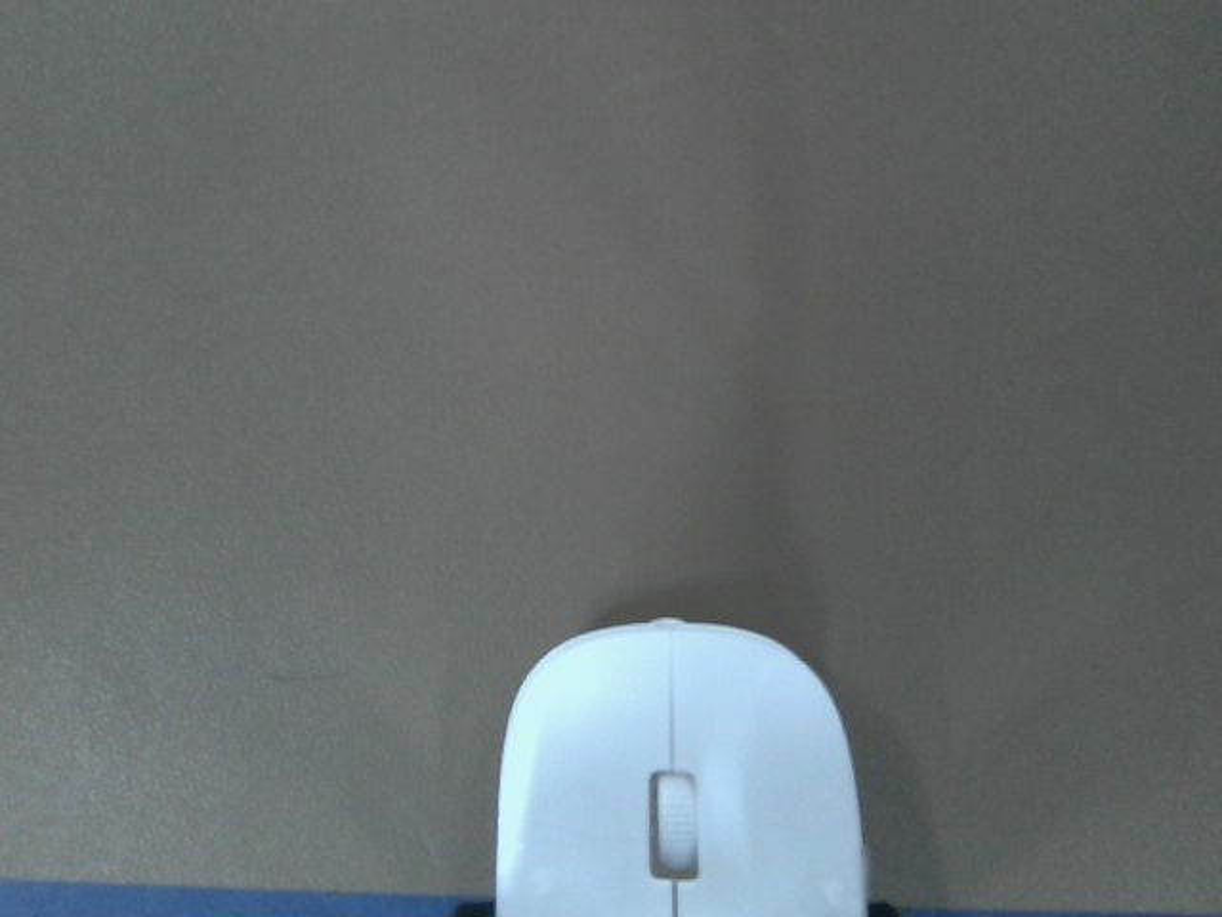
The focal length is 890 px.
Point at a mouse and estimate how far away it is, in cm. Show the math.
Pixel: (674, 784)
Endpoints: (501, 767), (852, 767)
Size in the image = 852 - 501 = 351 px
Real size ≈ 5.0 cm
Distance = focal length × real size / size in the image = 890 × 5.0 / 351 = 12.7 cm
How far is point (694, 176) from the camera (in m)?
0.149
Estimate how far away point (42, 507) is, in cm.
16.0
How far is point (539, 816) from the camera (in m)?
0.122
